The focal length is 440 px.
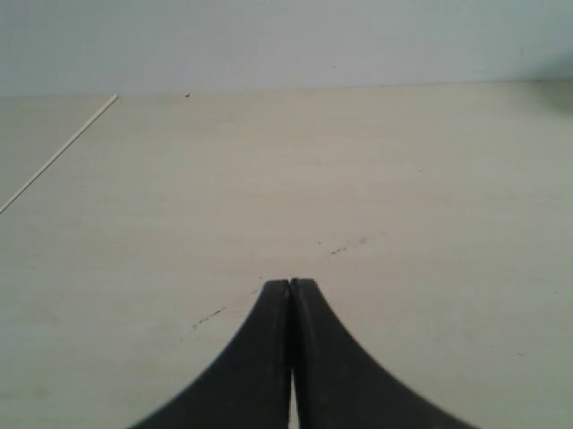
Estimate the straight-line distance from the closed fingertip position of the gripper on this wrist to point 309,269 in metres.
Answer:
0.25

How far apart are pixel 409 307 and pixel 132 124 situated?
18.15 inches

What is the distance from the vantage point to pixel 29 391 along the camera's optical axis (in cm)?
29.6

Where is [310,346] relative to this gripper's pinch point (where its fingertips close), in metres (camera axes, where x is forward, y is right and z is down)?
(-0.037, 0.003, -0.003)

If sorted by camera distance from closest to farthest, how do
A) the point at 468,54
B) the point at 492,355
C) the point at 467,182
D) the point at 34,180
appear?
the point at 492,355 < the point at 467,182 < the point at 34,180 < the point at 468,54

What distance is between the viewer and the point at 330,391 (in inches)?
2.65

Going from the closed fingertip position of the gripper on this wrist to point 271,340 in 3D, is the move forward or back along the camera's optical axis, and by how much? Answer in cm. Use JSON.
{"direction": "back", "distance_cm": 3.5}

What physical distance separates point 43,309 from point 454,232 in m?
0.34

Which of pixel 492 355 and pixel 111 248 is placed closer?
pixel 492 355

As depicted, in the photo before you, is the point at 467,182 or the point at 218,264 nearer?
the point at 218,264

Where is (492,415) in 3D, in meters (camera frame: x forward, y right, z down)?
(0.256, 0.120, 0.127)

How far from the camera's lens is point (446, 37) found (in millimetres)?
598

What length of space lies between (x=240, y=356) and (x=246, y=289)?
27.8cm

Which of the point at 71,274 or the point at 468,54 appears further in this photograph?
the point at 468,54

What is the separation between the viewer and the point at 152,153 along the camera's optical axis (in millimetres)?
547

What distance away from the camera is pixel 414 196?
43.0 cm

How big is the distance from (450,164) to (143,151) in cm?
36.3

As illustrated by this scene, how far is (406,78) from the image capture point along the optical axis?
0.64 metres

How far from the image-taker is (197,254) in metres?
0.39

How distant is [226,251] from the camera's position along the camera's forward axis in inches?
15.32

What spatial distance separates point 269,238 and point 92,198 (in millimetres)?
209

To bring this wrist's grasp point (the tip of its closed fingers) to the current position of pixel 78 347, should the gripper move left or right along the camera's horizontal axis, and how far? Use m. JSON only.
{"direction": "left", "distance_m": 0.151}

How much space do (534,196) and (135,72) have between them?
564 mm

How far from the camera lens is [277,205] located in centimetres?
43.8

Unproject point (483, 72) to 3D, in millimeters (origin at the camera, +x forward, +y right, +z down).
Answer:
(623, 277, -171)

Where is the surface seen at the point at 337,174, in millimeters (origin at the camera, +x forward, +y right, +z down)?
(472, 56, -22)

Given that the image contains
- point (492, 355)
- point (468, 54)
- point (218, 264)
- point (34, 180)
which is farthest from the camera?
point (468, 54)
